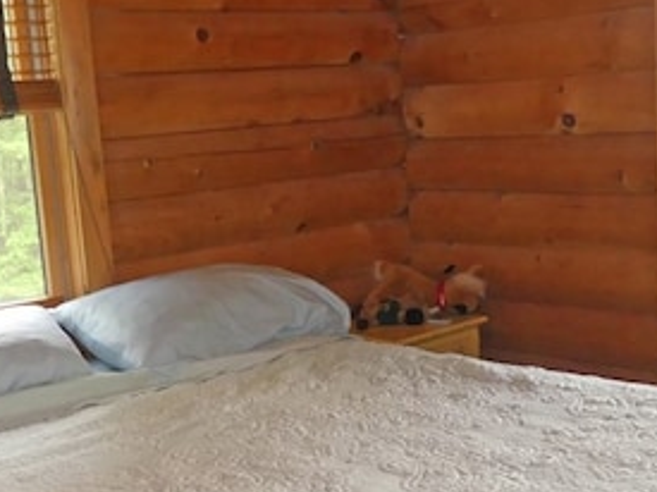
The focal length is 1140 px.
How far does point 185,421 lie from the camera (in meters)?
2.46

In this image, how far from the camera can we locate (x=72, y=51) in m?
3.18

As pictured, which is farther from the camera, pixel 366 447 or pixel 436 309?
pixel 436 309

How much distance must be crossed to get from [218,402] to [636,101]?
1.56m

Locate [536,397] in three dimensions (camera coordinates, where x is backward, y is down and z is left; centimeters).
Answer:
(-247, 33, -45)

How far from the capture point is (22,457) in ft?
7.45

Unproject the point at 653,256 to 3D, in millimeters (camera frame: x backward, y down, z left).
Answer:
(-3346, 32, -958)

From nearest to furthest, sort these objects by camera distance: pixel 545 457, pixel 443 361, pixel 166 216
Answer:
pixel 545 457 < pixel 443 361 < pixel 166 216

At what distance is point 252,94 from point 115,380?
1232 mm

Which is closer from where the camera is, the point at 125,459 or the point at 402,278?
the point at 125,459

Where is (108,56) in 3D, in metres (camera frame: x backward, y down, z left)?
(-3.29, -0.54, 0.63)

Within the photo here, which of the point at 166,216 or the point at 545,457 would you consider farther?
the point at 166,216

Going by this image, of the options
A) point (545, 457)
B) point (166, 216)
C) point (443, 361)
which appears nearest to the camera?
point (545, 457)

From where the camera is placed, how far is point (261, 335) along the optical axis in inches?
119

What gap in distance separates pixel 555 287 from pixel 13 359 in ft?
5.77

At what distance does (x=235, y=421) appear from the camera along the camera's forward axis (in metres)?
2.45

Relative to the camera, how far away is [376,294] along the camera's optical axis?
371cm

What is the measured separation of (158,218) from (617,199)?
4.51 ft

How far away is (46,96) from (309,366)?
1060mm

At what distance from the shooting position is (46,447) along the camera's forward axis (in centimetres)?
233

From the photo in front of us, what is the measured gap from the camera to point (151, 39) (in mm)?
3386

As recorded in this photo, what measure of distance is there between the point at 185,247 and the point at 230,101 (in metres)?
0.48

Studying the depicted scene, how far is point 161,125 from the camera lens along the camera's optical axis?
11.2 feet
